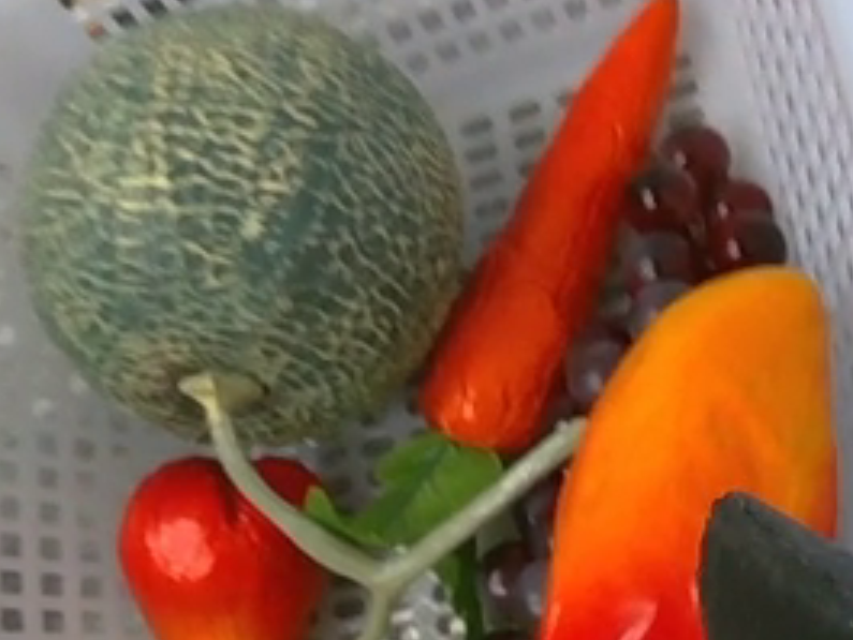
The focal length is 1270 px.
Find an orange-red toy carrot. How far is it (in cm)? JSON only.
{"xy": [494, 368], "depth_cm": 33.7}
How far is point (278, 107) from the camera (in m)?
0.296
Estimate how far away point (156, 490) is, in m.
0.350
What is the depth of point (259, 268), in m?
0.294
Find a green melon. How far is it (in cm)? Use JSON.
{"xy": [243, 178], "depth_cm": 29.1}
